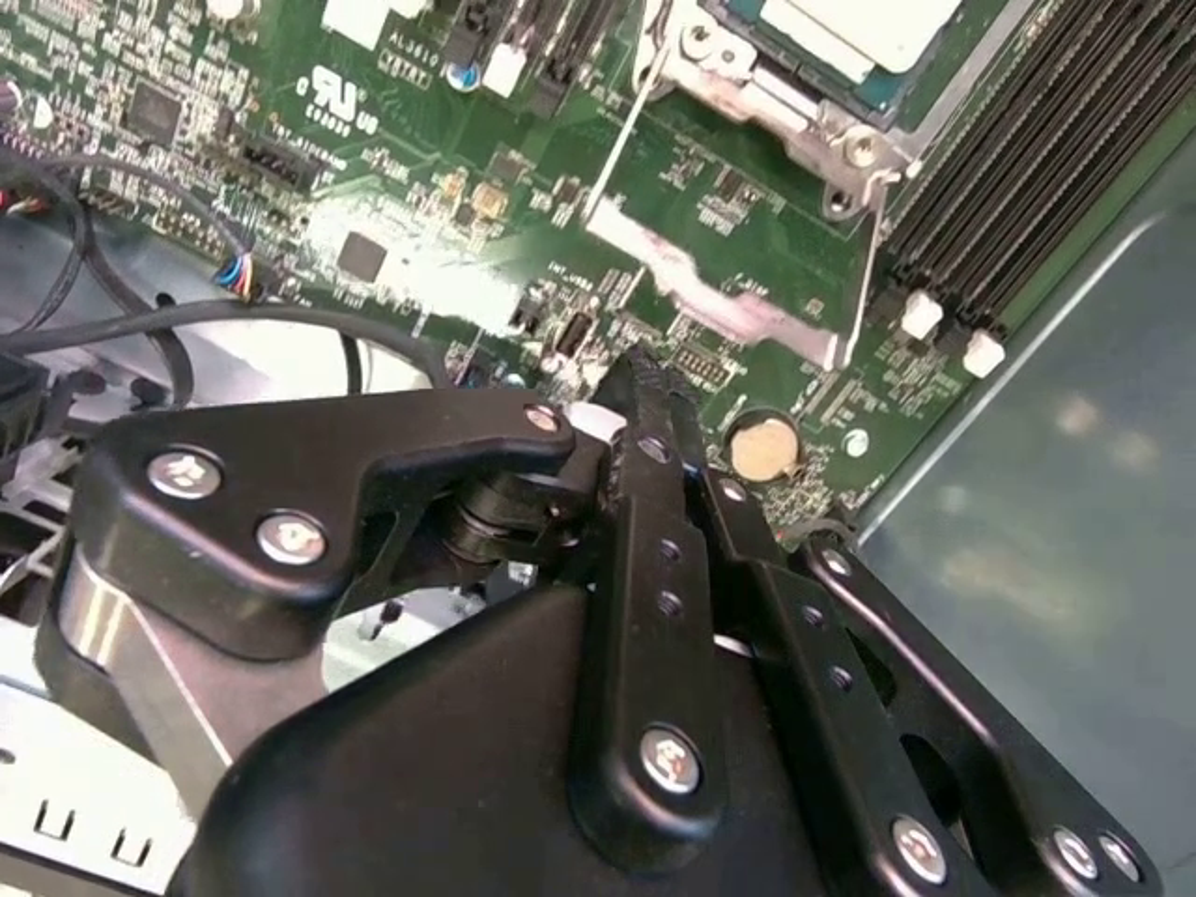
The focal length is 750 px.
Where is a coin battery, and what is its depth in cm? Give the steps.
Pixel: (763, 449)
Endpoints: (727, 447), (800, 447)
Size in the image = 800 - 727 = 73 px
Real size ≈ 2.1 cm
Depth = focal length × real size / size in the image = 750 × 2.1 / 73 = 21.6 cm
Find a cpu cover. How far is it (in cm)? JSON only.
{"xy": [759, 99], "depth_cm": 17.1}
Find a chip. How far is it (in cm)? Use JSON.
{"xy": [864, 28], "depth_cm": 16.1}
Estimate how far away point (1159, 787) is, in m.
0.261
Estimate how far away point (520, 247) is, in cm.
19.3
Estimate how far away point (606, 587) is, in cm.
8.4
